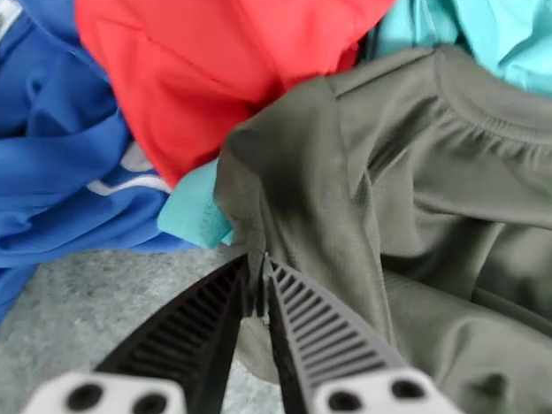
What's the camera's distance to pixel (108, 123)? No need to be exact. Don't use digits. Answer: Sixteen centimetres.
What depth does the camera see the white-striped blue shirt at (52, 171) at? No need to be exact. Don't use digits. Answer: Fourteen centimetres.
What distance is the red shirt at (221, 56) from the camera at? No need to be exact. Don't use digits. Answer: Fourteen centimetres.
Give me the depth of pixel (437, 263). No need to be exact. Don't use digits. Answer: Eighteen centimetres.
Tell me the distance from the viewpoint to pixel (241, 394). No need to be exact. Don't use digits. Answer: Seventeen centimetres.
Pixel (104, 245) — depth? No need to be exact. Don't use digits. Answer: Sixteen centimetres.
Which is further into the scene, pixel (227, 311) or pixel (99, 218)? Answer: Pixel (99, 218).
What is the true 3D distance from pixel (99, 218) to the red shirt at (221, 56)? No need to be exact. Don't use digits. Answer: Seven centimetres.
